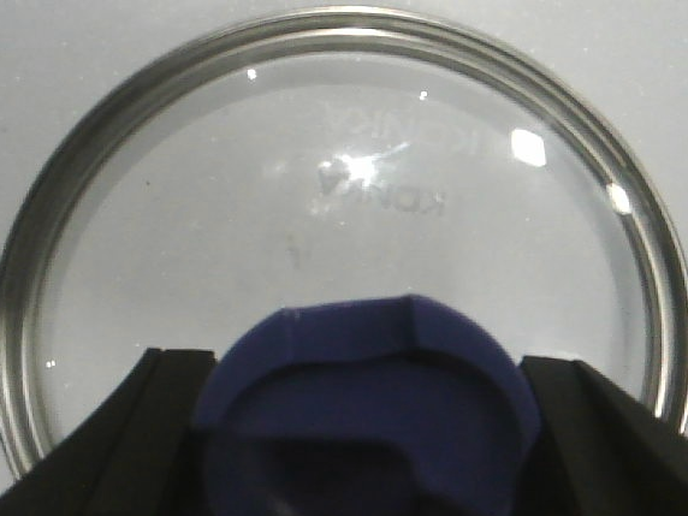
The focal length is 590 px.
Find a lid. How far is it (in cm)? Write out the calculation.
Location: (309, 156)
Edge pixels: (5, 252), (662, 207)
Span in the image = sqrt((662 - 5)^2 + (252 - 207)^2) = 659 px
True span: about 16.3 cm
Distance = focal length * true span / span in the image = 590 * 16.3 / 659 = 14.6 cm
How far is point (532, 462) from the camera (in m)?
0.090
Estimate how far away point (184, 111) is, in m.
0.149
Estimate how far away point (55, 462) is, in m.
0.079
